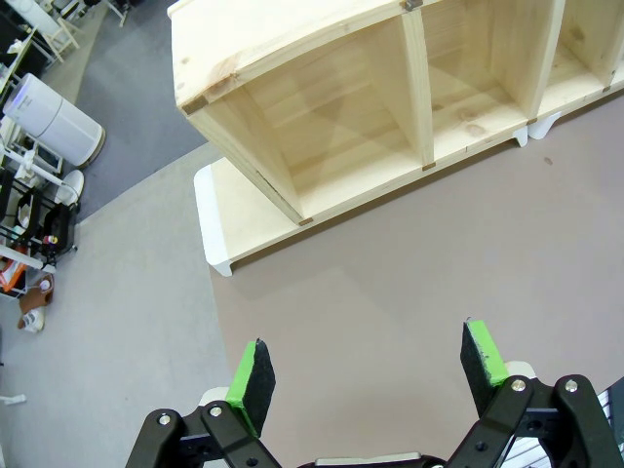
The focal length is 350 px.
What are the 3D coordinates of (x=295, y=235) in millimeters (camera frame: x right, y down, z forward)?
(-26, -6, 569)

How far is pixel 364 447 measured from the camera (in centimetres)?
43.1

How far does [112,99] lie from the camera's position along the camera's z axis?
2385mm

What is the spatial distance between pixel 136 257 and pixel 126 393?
722mm

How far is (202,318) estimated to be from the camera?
4.885ft

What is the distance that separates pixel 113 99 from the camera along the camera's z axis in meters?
2.379

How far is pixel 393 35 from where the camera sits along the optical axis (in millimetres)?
281

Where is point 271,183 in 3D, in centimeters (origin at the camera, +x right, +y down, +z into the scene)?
(-4.6, -6.3, 39.8)

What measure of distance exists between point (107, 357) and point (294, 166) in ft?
5.565

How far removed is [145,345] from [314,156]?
146.1 centimetres

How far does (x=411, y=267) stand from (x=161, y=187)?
66.76 inches

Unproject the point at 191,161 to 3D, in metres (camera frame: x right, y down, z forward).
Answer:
(-0.654, -0.423, 1.814)

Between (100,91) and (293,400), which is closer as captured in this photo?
(293,400)

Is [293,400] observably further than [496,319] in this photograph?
Yes

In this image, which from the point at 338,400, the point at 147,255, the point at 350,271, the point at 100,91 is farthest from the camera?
the point at 100,91

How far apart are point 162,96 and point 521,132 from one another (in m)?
2.290

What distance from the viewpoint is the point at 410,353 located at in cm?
45.5

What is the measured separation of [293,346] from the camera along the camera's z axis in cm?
51.3

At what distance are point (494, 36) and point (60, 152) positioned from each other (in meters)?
2.637

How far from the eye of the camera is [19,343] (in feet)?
6.404

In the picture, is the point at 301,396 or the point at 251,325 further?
the point at 251,325

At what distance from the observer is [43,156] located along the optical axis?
85.51 inches

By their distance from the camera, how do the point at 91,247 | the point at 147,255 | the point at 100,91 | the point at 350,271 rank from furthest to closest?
the point at 100,91, the point at 91,247, the point at 147,255, the point at 350,271
